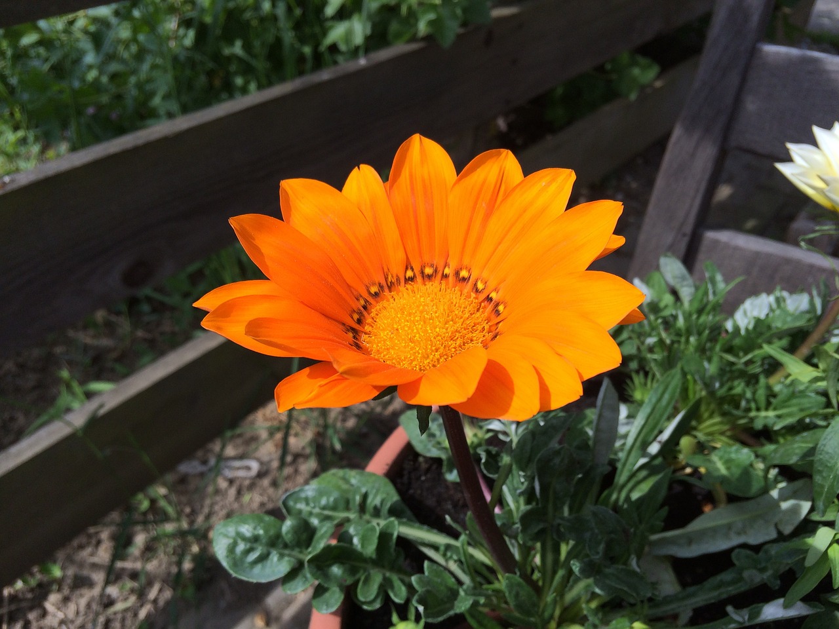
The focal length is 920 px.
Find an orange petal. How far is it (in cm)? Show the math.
Pixel: (580, 296)
Edge pixels: (511, 298), (643, 296)
Span in pixels = √((643 - 511)² + (298 - 296)²) = 132 px
True span ≈ 2.3 cm
Distance = focal length · true span / span in pixels = 920 · 2.3 / 132 = 16.0 cm
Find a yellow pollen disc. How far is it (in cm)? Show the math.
Pixel: (424, 326)
Edge pixels: (363, 336), (486, 314)
Span in pixels = √((486 - 363)² + (336 - 314)²) = 125 px
True span ≈ 2.5 cm
Distance = focal length · true span / span in pixels = 920 · 2.5 / 125 = 18.4 cm
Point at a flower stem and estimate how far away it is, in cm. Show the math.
Pixel: (475, 491)
Edge pixels: (443, 406), (507, 572)
Span in pixels = √((507 - 443)² + (572 - 406)²) = 178 px
True span ≈ 3.5 cm
Distance = focal length · true span / span in pixels = 920 · 3.5 / 178 = 18.1 cm
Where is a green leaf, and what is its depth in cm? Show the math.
Pixel: (739, 523)
Edge pixels: (651, 552), (809, 500)
Span in pixels = √((809 - 651)² + (552 - 500)²) = 166 px
True span ≈ 3.9 cm
Distance = focal length · true span / span in pixels = 920 · 3.9 / 166 = 21.6 cm
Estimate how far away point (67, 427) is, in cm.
28.7
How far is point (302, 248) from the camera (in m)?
0.172
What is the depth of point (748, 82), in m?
0.289
